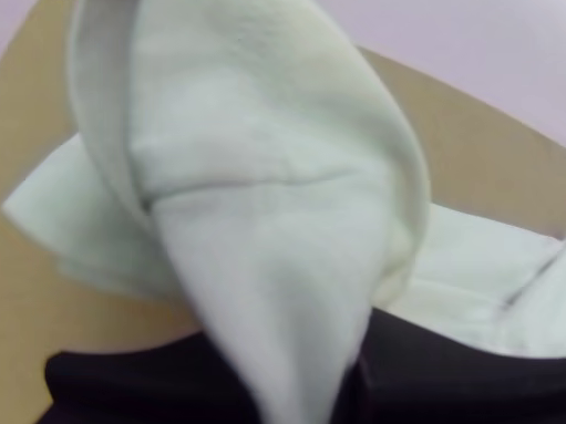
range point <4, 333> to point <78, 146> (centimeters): 12.9
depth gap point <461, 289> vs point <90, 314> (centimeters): 8.7
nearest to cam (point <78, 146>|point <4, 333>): point <4, 333>
